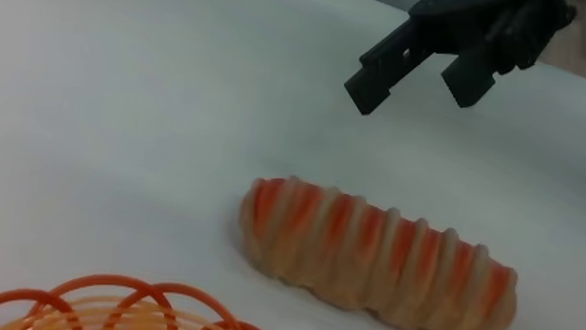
Query: How wide is the bread seen at (378, 261), for grasping purposes, in mm?
Result: 53
Query: What size is the bread seen at (378, 261) along its longest edge, in mm?
Result: 137
